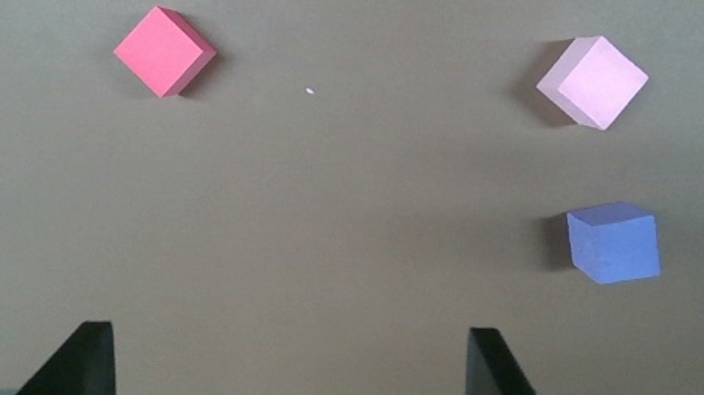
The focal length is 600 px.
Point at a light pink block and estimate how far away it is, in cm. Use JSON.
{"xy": [594, 81], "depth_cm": 54.4}
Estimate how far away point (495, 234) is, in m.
0.619
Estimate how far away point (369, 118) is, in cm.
60.5
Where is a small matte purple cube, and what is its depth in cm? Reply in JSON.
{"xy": [611, 236], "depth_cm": 55.9}
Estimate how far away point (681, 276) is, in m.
0.623
